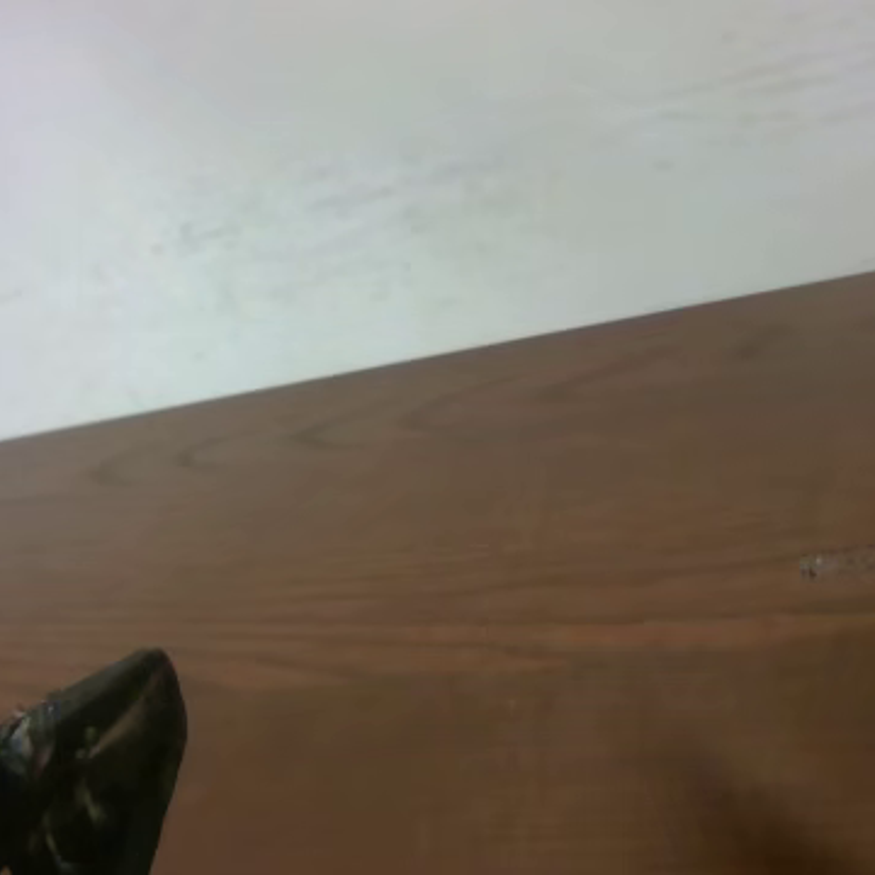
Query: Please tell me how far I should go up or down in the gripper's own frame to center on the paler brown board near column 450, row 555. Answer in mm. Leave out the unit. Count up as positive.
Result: -161
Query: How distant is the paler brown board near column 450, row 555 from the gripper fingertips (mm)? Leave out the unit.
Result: 330
